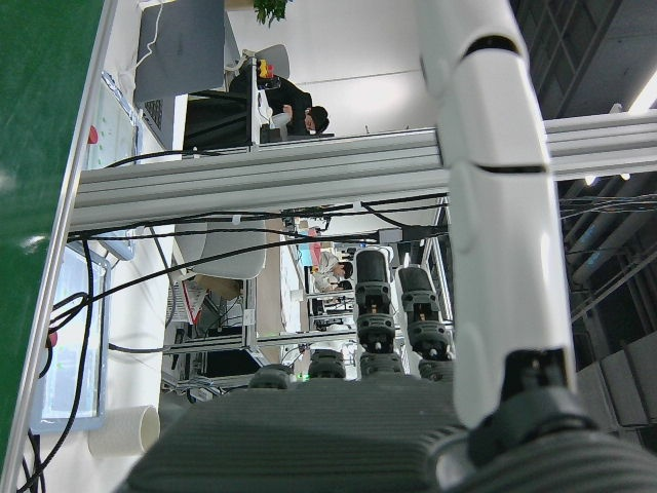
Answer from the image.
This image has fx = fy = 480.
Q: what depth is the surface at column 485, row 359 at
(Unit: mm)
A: Close to 97mm.
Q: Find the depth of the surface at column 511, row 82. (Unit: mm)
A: Depth: 111mm.
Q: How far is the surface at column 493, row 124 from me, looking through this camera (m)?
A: 0.103m from the camera.
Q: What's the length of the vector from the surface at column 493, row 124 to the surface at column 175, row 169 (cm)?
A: Estimated: 46.0cm.
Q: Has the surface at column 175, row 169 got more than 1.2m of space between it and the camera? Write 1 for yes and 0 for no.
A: 0
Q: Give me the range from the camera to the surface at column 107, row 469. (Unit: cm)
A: The depth is 85.9cm.
